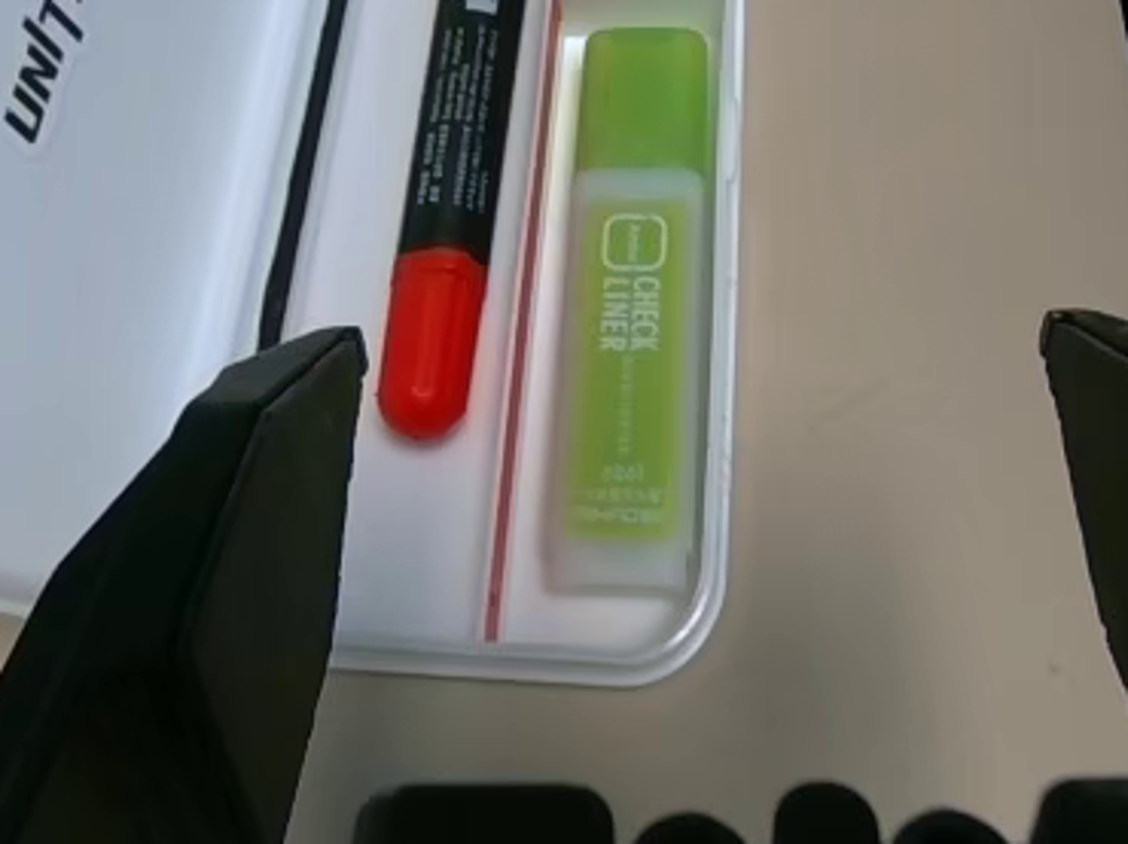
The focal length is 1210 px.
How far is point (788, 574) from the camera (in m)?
0.205
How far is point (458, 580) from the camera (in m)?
0.203
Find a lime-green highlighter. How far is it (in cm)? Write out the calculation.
Position in the image: (635, 245)
Endpoints: (567, 304), (707, 314)
Size in the image = √((707 - 567)² + (314 - 304)²) = 140 px
Physical size ≈ 2.5 cm
Depth = focal length × physical size / size in the image = 1210 × 2.5 / 140 = 21.6 cm
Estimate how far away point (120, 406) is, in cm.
19.8
